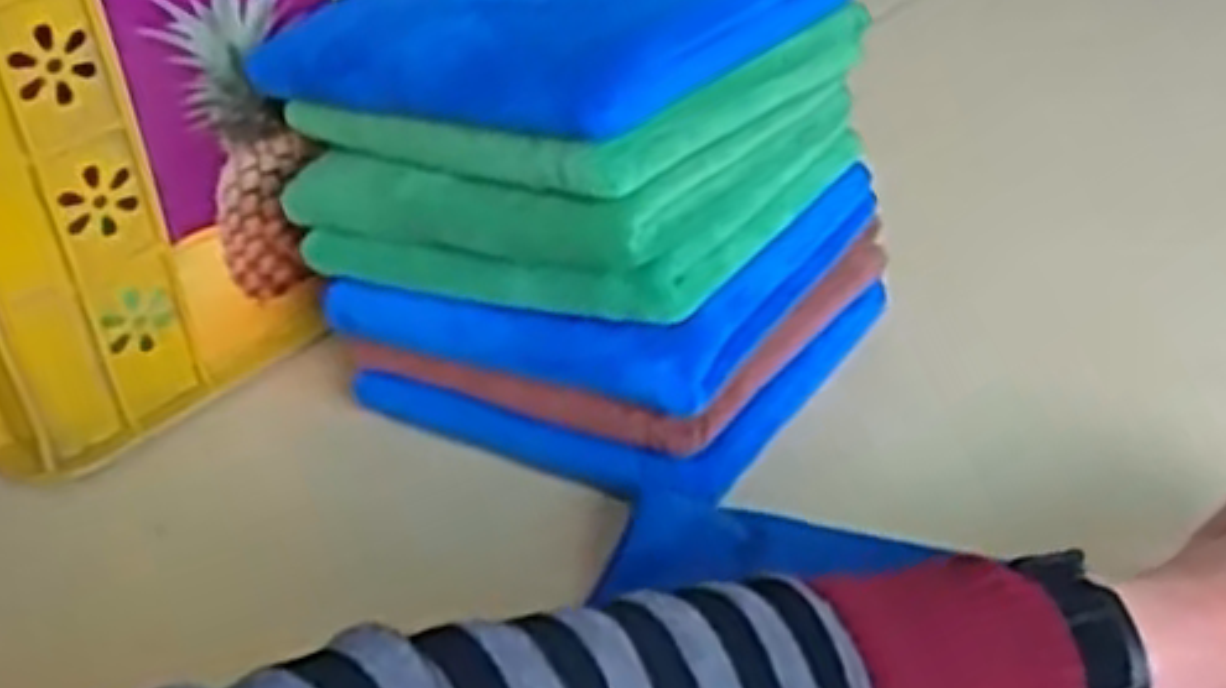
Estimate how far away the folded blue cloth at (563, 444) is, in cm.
63.9
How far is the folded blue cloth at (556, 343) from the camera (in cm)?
61.3
